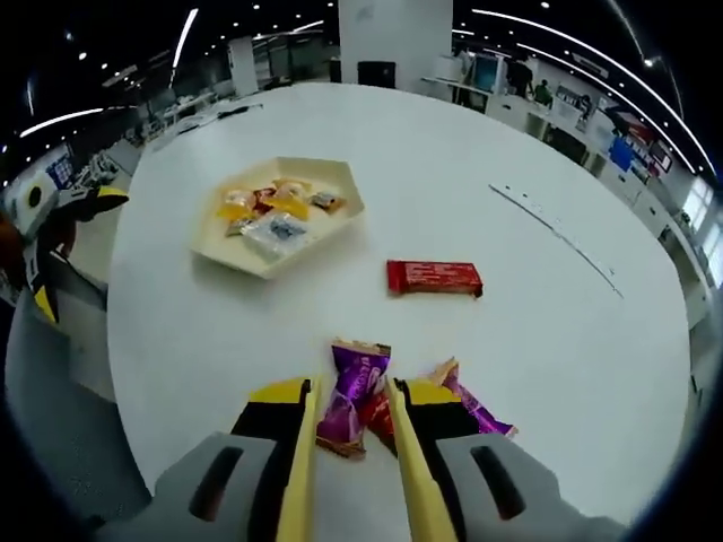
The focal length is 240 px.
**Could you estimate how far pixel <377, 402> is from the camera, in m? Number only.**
0.137

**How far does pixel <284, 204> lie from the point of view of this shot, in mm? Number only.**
257

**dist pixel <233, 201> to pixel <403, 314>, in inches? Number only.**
9.4

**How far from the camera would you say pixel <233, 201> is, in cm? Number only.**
25.9

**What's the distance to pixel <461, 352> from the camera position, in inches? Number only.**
6.6

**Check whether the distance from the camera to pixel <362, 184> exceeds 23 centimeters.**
Yes

